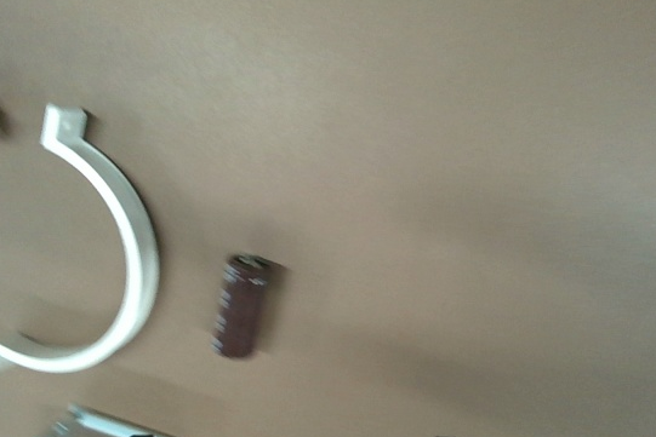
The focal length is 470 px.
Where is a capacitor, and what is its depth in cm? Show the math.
Position in the image: (241, 306)
Edges: (228, 358), (252, 255)
Span in the image = sqrt((252 - 228)**2 + (358 - 255)**2) = 106 px
Actual span ~ 6.6 cm
Distance = focal length * actual span / span in the image = 470 * 6.6 / 106 = 29.3 cm
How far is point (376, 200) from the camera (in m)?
0.280
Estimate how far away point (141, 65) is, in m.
0.281
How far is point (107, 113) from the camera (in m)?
0.293
